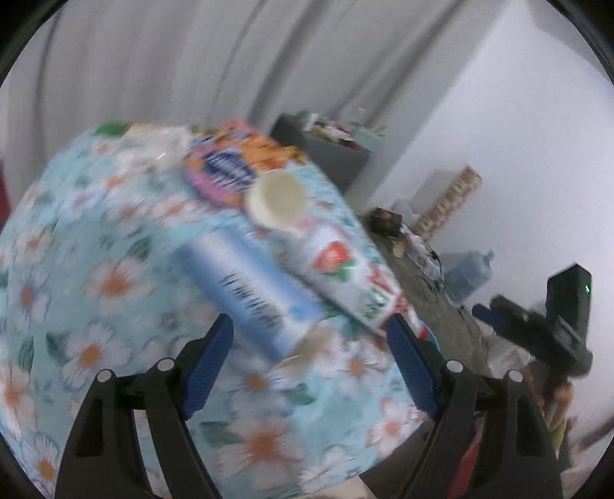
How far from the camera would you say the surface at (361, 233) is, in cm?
41.5 cm
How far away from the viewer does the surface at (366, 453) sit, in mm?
157 mm
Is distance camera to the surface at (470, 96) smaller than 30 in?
No
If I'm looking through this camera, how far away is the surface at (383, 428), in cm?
18.2 cm
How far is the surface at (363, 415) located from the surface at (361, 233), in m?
0.305 m
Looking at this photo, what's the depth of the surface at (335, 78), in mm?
1109 mm
